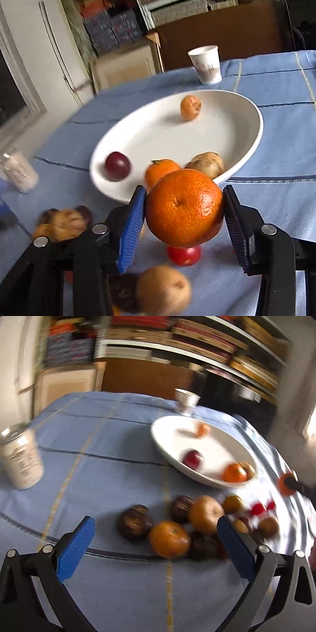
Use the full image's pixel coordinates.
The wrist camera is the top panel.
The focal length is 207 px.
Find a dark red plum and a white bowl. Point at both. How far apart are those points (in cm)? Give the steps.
Dark red plum: at (117, 166), depth ≈ 26.3 cm
White bowl: at (254, 118), depth ≈ 26.9 cm
Offset in the image plane ≈ 19.6 cm
Depth offset = 26.9 - 26.3 = 0.6 cm
Straight-line distance = √(offset in the image plane² + depth offset²) = √(19.6² + 0.6²) = 19.6 cm
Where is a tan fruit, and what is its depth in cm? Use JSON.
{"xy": [162, 290], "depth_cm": 11.9}
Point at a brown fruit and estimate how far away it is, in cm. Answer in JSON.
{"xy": [206, 163], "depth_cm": 20.8}
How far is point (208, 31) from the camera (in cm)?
116.4
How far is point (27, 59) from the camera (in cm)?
106.0
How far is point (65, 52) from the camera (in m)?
1.340
